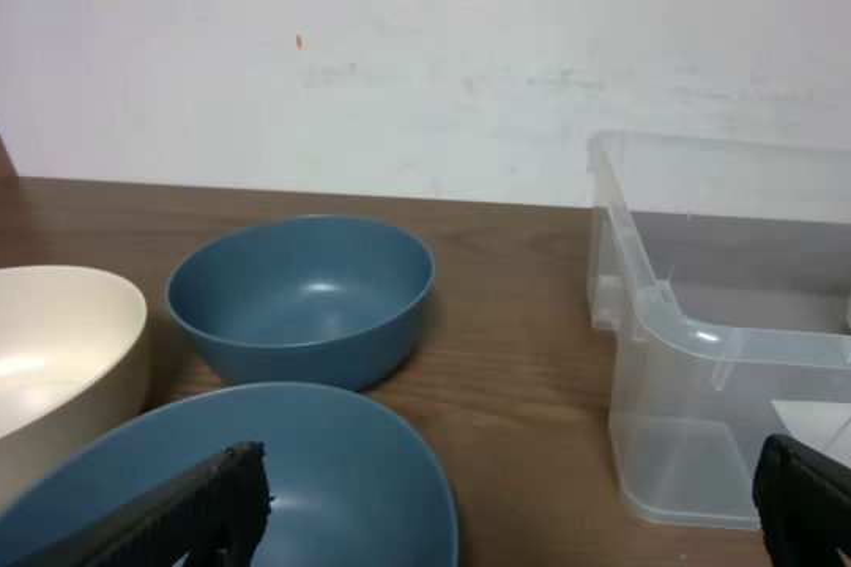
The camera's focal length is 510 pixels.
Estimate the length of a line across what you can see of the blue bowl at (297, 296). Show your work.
Real size ≈ 15.3 cm
Edge pixels: (166, 294), (421, 305)
Size in pixels = √((421 - 166)² + (305 - 294)²) = 255 px
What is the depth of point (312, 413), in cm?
25.1
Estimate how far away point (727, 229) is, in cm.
44.4
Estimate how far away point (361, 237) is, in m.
0.406
